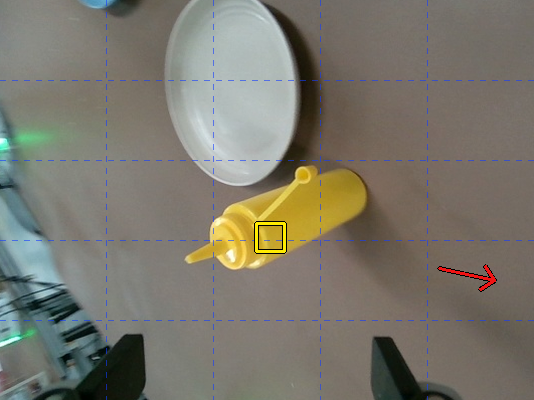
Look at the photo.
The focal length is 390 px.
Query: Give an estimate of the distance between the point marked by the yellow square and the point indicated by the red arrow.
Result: approx. 17.8 centimeters
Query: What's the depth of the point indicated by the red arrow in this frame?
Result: approx. 28.6 centimeters
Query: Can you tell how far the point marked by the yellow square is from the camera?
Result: approx. 25.6 centimeters
